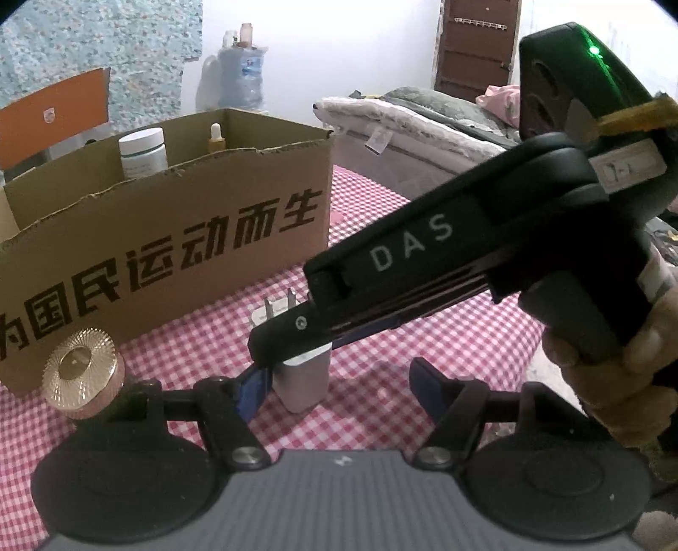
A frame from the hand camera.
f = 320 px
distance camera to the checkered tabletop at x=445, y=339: 8.4 inches
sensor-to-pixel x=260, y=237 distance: 8.7 inches
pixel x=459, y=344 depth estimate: 8.3 inches
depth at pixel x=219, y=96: 54.4 inches
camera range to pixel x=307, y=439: 6.0 inches
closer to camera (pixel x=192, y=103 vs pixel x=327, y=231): Pixel x=327, y=231
